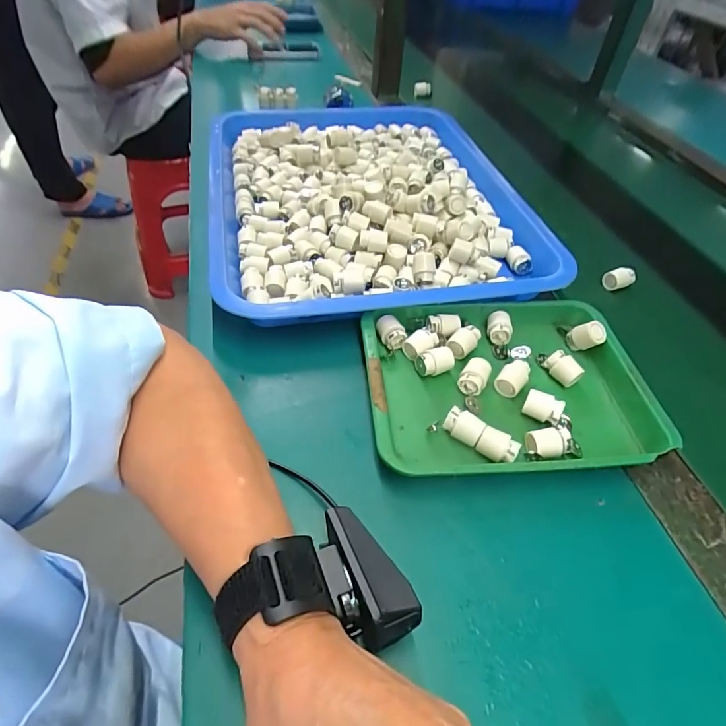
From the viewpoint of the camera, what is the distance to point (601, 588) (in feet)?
0.901

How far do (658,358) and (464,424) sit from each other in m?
0.276

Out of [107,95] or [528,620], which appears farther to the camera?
[107,95]

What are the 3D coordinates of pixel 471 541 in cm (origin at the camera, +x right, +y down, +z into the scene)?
(6.8, 11.3, 28.3)

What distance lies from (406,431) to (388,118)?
1.718 ft

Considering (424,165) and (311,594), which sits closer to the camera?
(311,594)

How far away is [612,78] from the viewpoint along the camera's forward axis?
0.861 m

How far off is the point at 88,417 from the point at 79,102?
1282mm

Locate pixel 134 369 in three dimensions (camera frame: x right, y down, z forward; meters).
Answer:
(-0.124, 0.003, 0.244)

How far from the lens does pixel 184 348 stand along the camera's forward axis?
0.291m

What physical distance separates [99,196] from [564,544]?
2.311 meters

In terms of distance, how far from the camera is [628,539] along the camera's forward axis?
0.295 meters

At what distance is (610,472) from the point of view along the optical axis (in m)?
0.323

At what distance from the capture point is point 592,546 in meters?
0.291

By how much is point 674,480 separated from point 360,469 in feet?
0.742

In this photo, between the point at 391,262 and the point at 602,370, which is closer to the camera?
the point at 602,370

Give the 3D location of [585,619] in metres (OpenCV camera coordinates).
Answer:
(0.130, 0.150, 0.263)

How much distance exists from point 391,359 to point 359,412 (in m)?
0.062

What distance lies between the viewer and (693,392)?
43.8cm

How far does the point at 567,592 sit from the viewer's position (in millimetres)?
271

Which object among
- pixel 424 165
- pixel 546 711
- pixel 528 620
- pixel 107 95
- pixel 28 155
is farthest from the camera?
pixel 28 155

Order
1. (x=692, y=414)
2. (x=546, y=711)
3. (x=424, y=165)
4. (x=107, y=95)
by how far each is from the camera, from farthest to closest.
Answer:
1. (x=107, y=95)
2. (x=424, y=165)
3. (x=692, y=414)
4. (x=546, y=711)

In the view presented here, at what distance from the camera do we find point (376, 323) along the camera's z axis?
388mm
